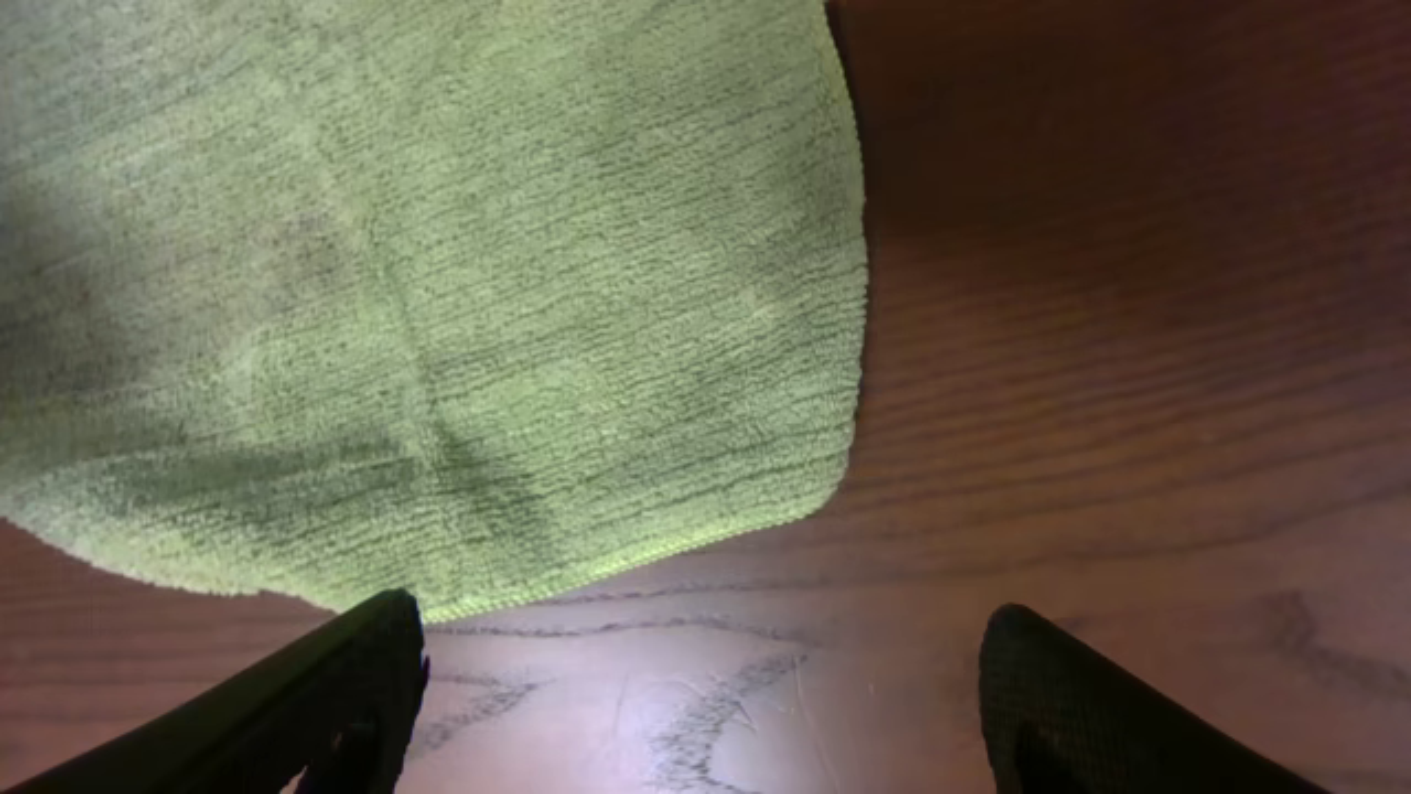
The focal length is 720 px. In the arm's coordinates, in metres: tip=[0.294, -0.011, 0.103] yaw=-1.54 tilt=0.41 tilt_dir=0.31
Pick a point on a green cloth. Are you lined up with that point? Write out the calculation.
Green cloth: pixel (433, 254)
Spot straight below the gripper: (741, 517)
Offset right in the image ≈ -0.093 m
Offset up in the image ≈ 0.072 m
Image right, in the arm's axes = (cos(yaw), sin(yaw)) = (cos(-1.54), sin(-1.54)) = (0.031, -1.000)
Image up, in the arm's axes = (-sin(yaw), cos(yaw)) = (1.000, 0.031)
Move = offset right × image right + offset up × image up = -0.093 × (0.031, -1.000) + 0.072 × (1.000, 0.031) = (0.069, 0.095) m
New position = tip + move = (0.294, -0.011) + (0.069, 0.095) = (0.363, 0.084) m
Length of the move = √(0.069² + 0.095²) = 0.117 m
Lined up (within 0.02 m)? 0.117 ≥ 0.02, so no
